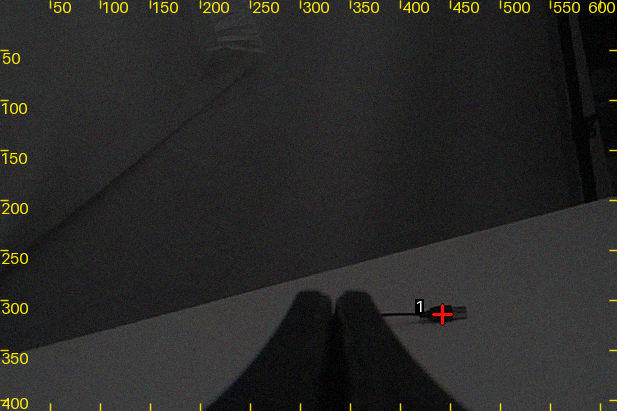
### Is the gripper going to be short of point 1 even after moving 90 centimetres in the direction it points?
No.

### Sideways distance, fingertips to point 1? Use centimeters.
9.9 to the right

